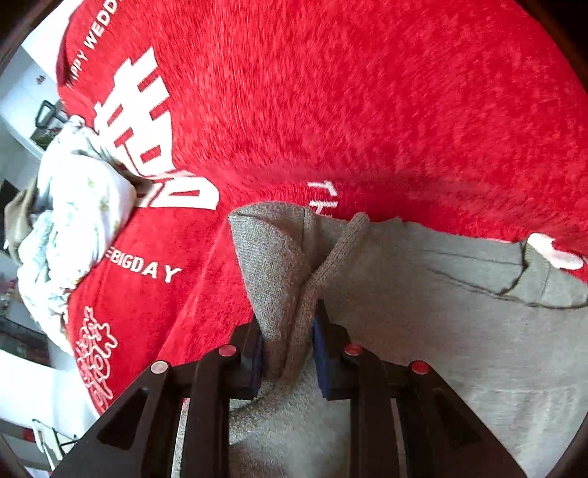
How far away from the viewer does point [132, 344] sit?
9.5 in
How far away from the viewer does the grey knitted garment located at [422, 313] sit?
5.4 in
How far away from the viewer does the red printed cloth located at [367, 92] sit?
3.9 in
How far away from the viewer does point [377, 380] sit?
2.4 in
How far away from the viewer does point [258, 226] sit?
4.6 in
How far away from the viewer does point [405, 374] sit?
2.6 in
